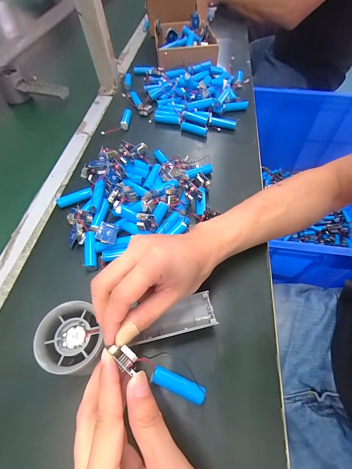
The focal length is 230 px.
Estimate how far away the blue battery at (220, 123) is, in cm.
43.0
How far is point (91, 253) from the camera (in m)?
0.286
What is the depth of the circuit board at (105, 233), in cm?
28.3
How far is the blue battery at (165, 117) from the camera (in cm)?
44.6
